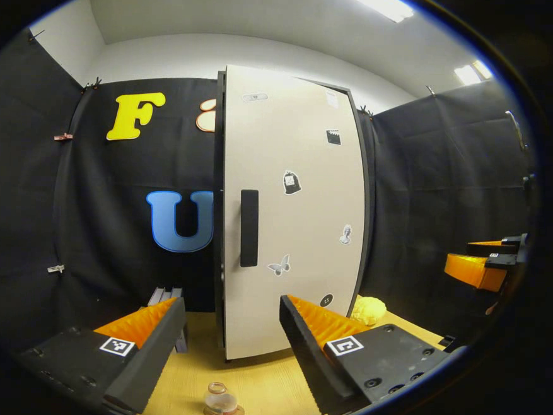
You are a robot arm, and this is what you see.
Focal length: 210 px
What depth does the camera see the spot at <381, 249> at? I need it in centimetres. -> Looks like 121.2 cm.
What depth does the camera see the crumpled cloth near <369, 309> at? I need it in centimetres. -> Looks like 71.3 cm.
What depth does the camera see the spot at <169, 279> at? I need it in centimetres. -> Looks like 77.0 cm.
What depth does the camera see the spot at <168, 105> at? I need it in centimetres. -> Looks like 77.6 cm.
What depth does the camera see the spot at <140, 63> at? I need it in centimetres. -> Looks like 68.7 cm.
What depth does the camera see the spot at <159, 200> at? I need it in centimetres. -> Looks like 75.6 cm.
